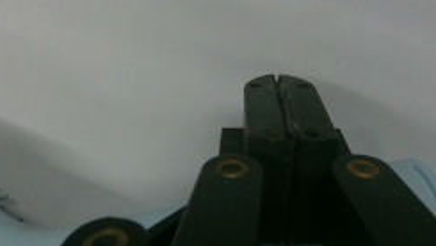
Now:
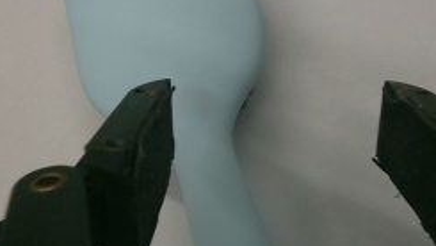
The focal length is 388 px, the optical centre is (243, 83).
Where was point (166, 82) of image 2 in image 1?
on the gripper
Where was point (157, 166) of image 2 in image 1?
on the gripper
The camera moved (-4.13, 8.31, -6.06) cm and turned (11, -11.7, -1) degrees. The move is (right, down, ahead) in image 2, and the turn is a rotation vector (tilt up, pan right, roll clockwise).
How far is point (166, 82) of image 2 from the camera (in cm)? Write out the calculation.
Same point in image 1: it moves with the camera, so can't triangulate
Estimated depth ≈ 9.4 cm
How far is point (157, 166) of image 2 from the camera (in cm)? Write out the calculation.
Same point in image 1: it moves with the camera, so can't triangulate
Estimated depth ≈ 7.9 cm
